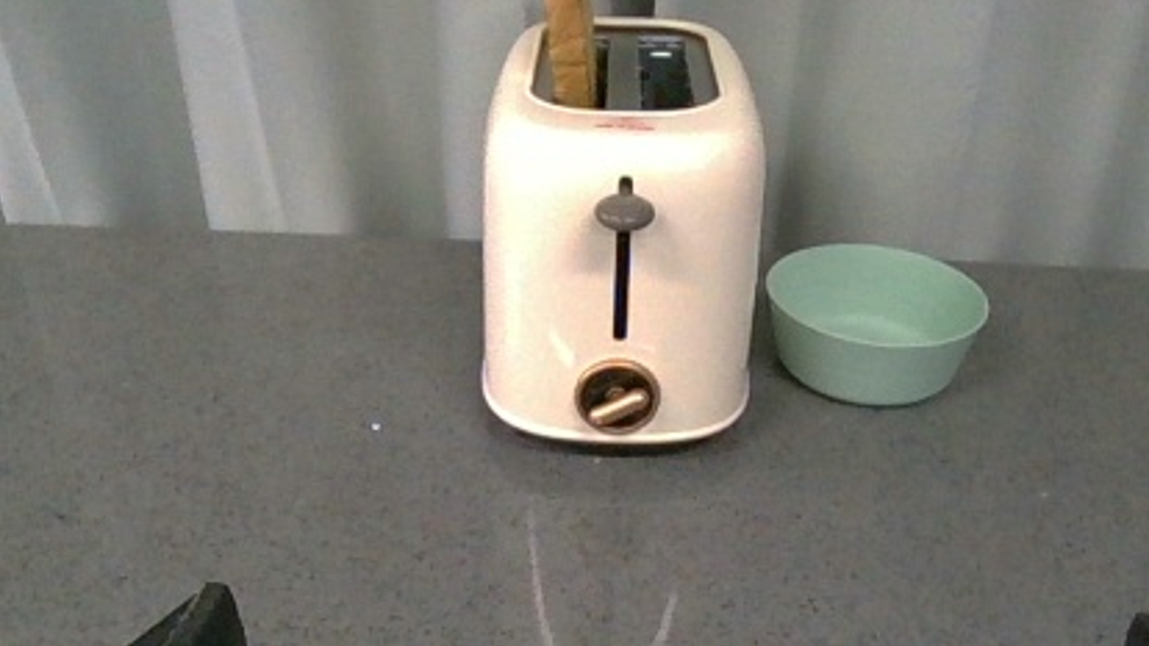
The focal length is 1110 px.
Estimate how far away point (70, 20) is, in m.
0.717
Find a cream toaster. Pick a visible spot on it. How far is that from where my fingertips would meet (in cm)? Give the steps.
Where the fingertips would meet: at (673, 631), depth ≈ 10.2 cm
Cream toaster: at (623, 203), depth ≈ 45.6 cm
Forward = object depth - fingertip depth = 45.6 - 10.2 = 35.4 cm
Right of the fingertips ≈ 1.0 cm
Down from the fingertips ≈ -10.1 cm
Total distance = √(forward² + right² + down²) = √(35.4² + 1.0² + (-10.1)²) = 36.8 cm
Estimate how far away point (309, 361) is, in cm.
63.2
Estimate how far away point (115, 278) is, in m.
0.726
